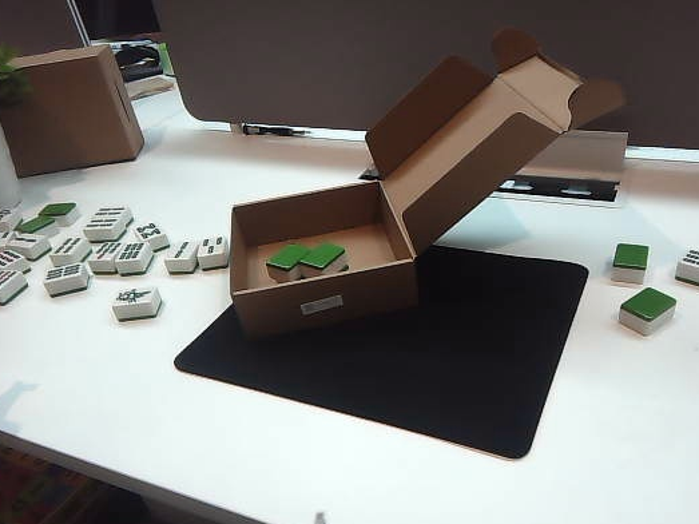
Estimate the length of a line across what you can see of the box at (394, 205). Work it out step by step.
Actual size ≈ 42.0 cm
Opposite edges: (238, 315), (579, 78)
Size in pixels = sqrt((579 - 238)^2 + (315 - 78)^2) = 415 px
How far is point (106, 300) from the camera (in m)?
0.727
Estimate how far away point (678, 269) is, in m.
0.641
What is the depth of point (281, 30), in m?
0.959
